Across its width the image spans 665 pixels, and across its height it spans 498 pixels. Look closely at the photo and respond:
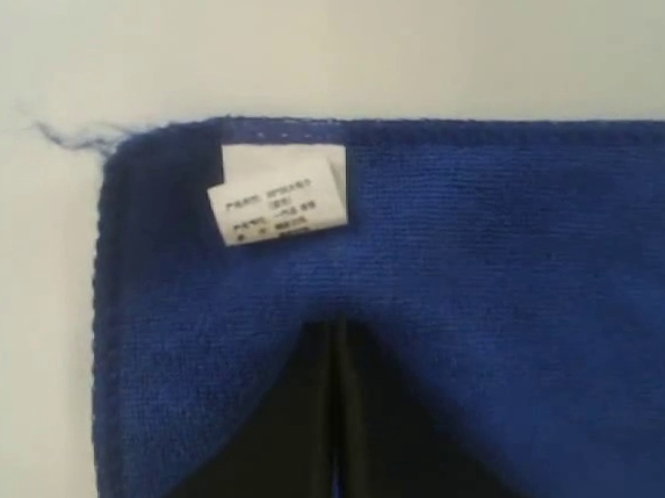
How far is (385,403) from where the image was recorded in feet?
0.282

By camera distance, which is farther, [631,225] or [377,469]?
[631,225]

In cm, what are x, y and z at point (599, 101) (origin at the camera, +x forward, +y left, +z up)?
(12.0, -5.6, 3.1)

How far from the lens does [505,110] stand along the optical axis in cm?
11.9

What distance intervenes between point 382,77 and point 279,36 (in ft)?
0.077

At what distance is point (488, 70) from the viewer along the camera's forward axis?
0.389 ft

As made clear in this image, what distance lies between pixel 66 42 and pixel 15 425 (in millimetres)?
83

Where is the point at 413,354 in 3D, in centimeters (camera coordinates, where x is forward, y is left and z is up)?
(11.6, -1.6, -2.1)

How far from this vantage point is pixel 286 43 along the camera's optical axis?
0.387 ft

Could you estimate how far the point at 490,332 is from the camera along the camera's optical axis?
116 millimetres

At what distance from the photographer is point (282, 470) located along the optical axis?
2.73 inches

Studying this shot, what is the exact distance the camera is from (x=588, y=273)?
0.385 feet

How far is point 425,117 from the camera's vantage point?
119mm

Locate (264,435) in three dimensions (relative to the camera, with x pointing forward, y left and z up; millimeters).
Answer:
(78, 9, -25)

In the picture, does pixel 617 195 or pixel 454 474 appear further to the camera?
pixel 617 195

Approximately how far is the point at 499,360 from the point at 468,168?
39 mm

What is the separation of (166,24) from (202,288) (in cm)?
5.6

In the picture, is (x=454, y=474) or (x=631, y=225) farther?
(x=631, y=225)

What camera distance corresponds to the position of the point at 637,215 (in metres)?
0.118

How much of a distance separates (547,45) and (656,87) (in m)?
0.024

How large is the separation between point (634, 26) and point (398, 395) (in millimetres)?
93
